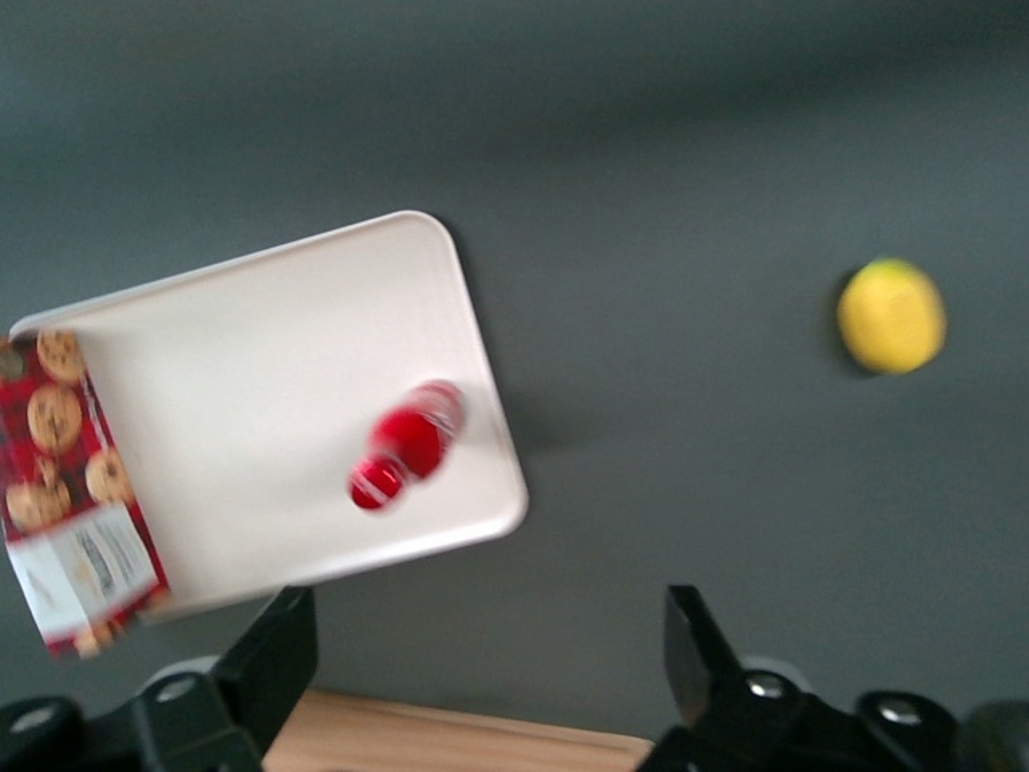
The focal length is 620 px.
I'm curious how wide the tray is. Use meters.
0.303m
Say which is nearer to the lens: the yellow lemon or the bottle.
the bottle
